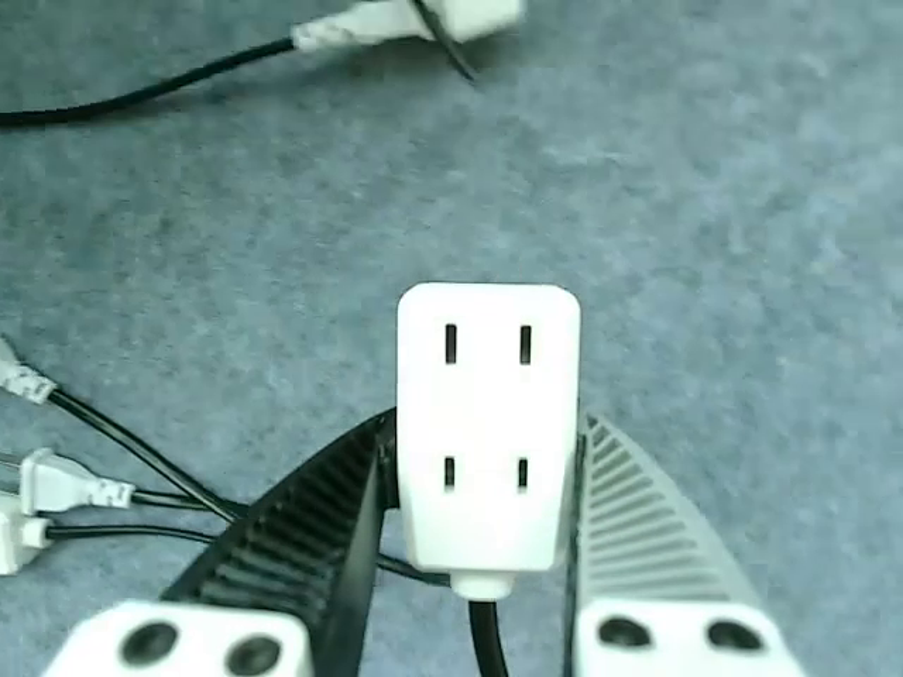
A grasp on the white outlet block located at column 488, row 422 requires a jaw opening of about 3.3 cm.
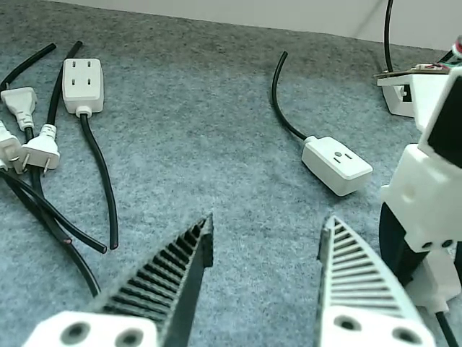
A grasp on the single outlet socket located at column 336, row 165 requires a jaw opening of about 3.3 cm.
